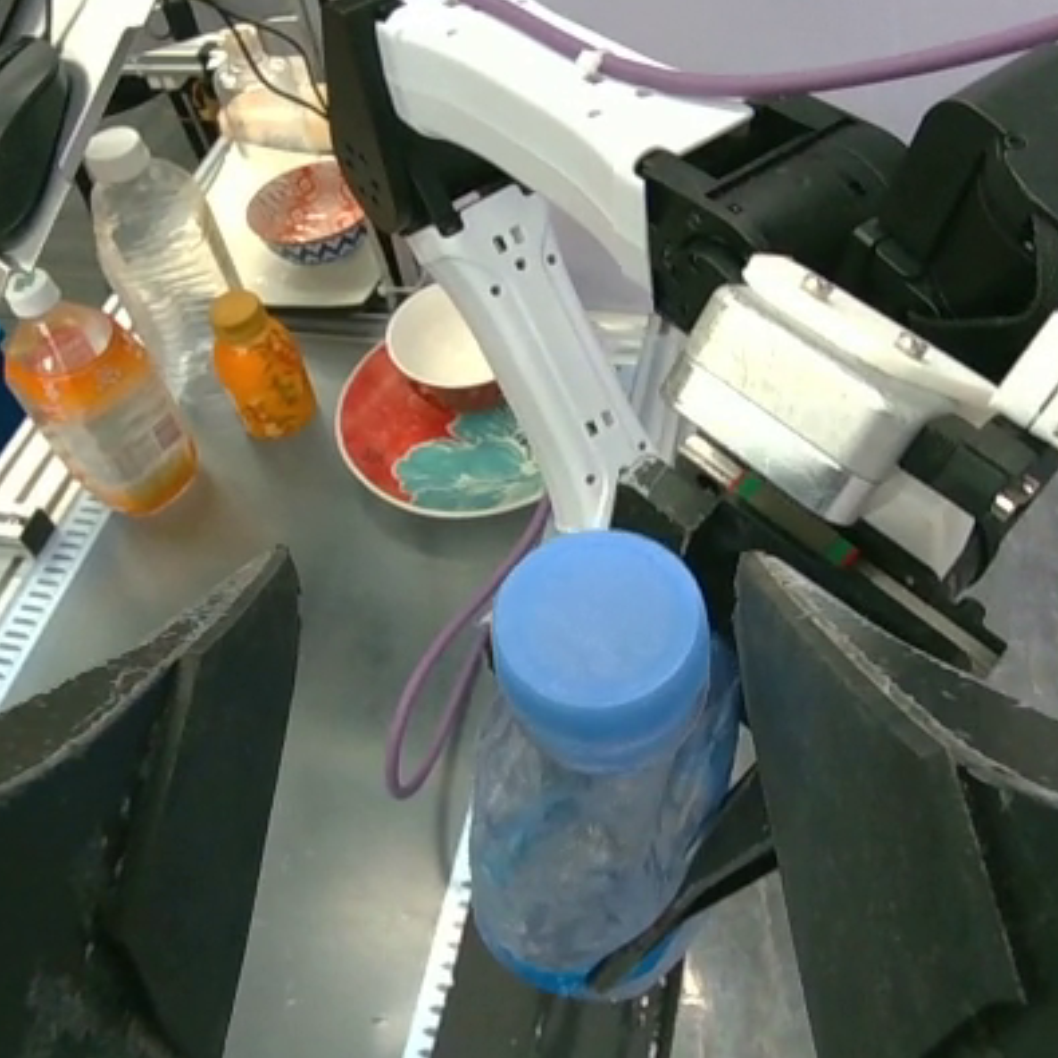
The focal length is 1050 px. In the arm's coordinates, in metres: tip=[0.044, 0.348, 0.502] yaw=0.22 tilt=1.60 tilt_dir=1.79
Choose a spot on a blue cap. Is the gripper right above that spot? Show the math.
Blue cap: at (598, 612)
Spot straight below the gripper: (523, 619)
Gap right in the image ≈ 0.011 m
Gap up in the image ≈ 0.001 m
Image right, in the arm's axes = (cos(yaw), sin(yaw)) = (cos(0.22), sin(0.22)) = (0.976, 0.218)
Image up, in the arm's axes = (-sin(yaw), cos(yaw)) = (-0.218, 0.976)
Move = gap right · image right + gap up · image up = 0.011 · (0.976, 0.218) + 0.001 · (-0.218, 0.976) = (0.011, 0.003) m
Target = tip + move = (0.044, 0.348) + (0.011, 0.003) = (0.055, 0.351) m
Distance to move = √(0.011² + 0.003²) = 0.011 m
Lined up (within 0.02 m)? 0.011 < 0.02, so yes
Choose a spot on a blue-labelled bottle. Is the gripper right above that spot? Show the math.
Blue-labelled bottle: at (609, 729)
Spot straight below the gripper: (523, 619)
Gap right in the image ≈ 0.012 m
Gap up in the image ≈ -0.015 m
Image right, in the arm's axes = (cos(yaw), sin(yaw)) = (cos(0.22), sin(0.22)) = (0.976, 0.218)
Image up, in the arm's axes = (-sin(yaw), cos(yaw)) = (-0.218, 0.976)
Move = gap right · image right + gap up · image up = 0.012 · (0.976, 0.218) + (-0.015) · (-0.218, 0.976) = (0.015, -0.012) m
Target = tip + move = (0.044, 0.348) + (0.015, -0.012) = (0.059, 0.336) m
Distance to move = √(0.015² + (-0.012)²) = 0.019 m
Lined up (within 0.02 m)? 0.019 < 0.02, so yes
